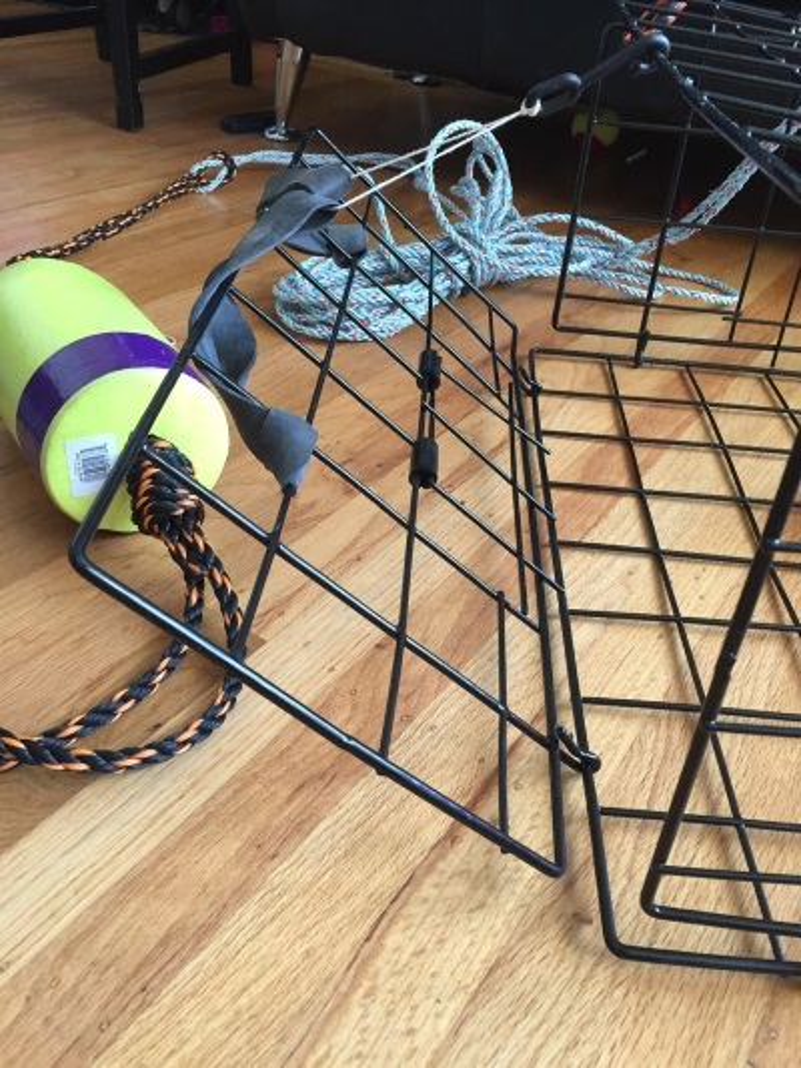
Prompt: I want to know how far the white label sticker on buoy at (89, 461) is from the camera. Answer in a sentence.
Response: The camera is separated from the white label sticker on buoy at (89, 461) by 104.3cm.

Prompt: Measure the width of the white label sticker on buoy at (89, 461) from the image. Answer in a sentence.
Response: The width across the white label sticker on buoy at (89, 461) works out to 3.2cm.

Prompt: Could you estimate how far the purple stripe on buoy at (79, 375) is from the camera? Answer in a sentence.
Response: By my estimate, the purple stripe on buoy at (79, 375) is 103.1cm from the camera.

